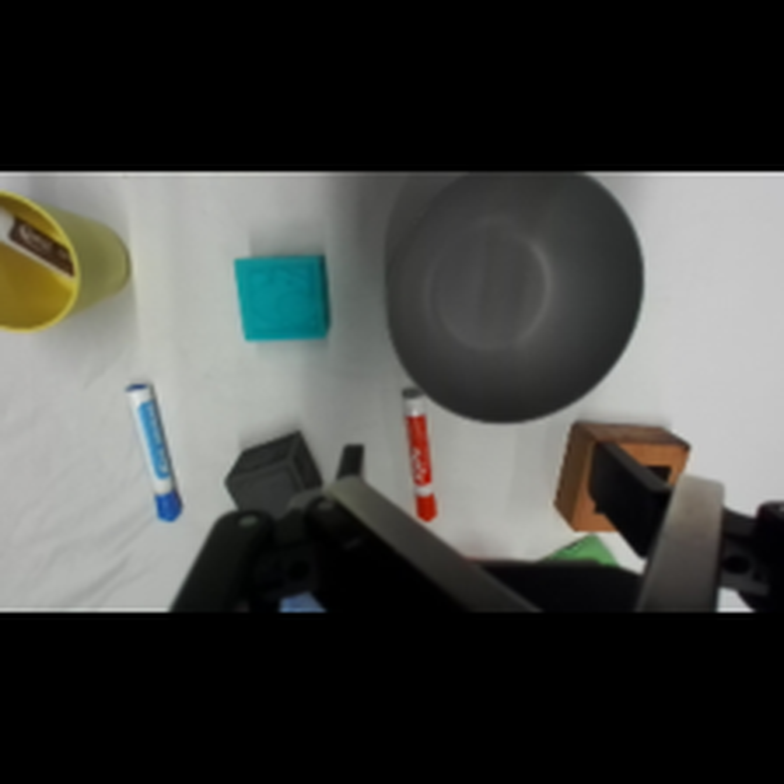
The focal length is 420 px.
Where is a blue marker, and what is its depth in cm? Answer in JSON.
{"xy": [141, 397], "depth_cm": 33.7}
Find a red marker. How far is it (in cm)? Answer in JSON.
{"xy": [421, 428], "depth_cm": 36.1}
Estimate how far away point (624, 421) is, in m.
0.389
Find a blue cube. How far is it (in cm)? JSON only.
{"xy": [278, 299], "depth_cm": 28.5}
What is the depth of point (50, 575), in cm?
39.6
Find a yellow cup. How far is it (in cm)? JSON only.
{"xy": [33, 299], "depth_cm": 29.2}
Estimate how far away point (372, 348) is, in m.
0.352
